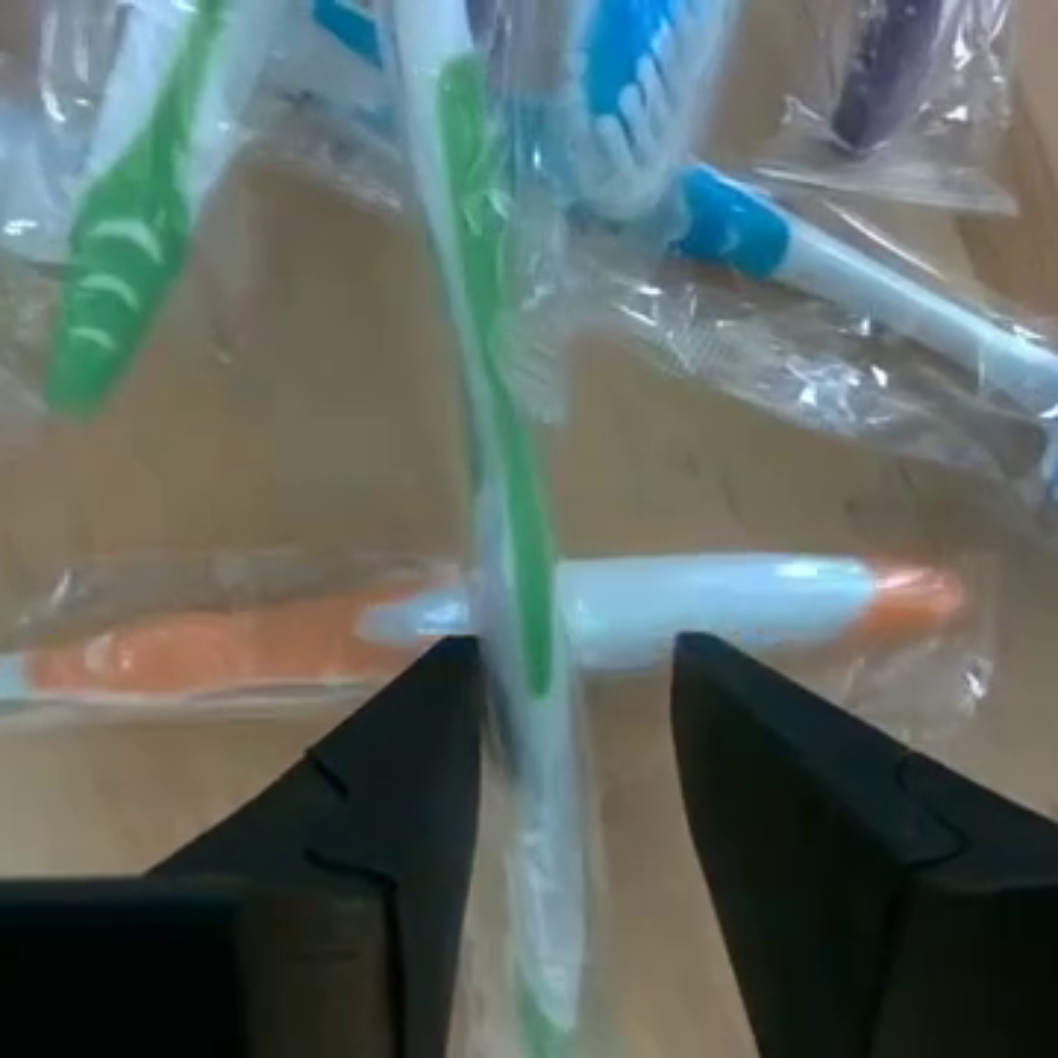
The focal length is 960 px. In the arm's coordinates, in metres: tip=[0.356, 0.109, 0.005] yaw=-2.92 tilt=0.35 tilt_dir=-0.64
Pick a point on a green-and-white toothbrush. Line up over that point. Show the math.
Green-and-white toothbrush: at (506, 559)
Where the gripper would land: (599, 683)
Gap right in the image ≈ -0.010 m
Gap up in the image ≈ 0.015 m
Image right, in the arm's axes = (cos(yaw), sin(yaw)) = (cos(-2.92), sin(-2.92)) = (-0.976, -0.220)
Image up, in the arm's axes = (-sin(yaw), cos(yaw)) = (0.220, -0.976)
Move = gap right * image right + gap up * image up = -0.010 * (-0.976, -0.220) + 0.015 * (0.220, -0.976) = (0.013, -0.012) m
Target = tip + move = (0.356, 0.109) + (0.013, -0.012) = (0.369, 0.097) m
Distance to move = sqrt(0.013^2 + (-0.012)^2) = 0.018 m
Already lined up (within 0.02 m)? 0.018 < 0.02, so yes
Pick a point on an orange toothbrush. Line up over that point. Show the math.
Orange toothbrush: at (307, 633)
Where the gripper would land: (599, 683)
Gap right in the image ≈ -0.036 m
Gap up in the image ≈ 0.004 m
Image right, in the arm's axes = (cos(yaw), sin(yaw)) = (cos(-2.92), sin(-2.92)) = (-0.976, -0.220)
Image up, in the arm's axes = (-sin(yaw), cos(yaw)) = (0.220, -0.976)
Move = gap right * image right + gap up * image up = -0.036 * (-0.976, -0.220) + 0.004 * (0.220, -0.976) = (0.036, 0.004) m
Target = tip + move = (0.356, 0.109) + (0.036, 0.004) = (0.392, 0.113) m
Distance to move = sqrt(0.036^2 + 0.004^2) = 0.036 m
Already lined up (within 0.02 m)? 0.036 >= 0.02, so no
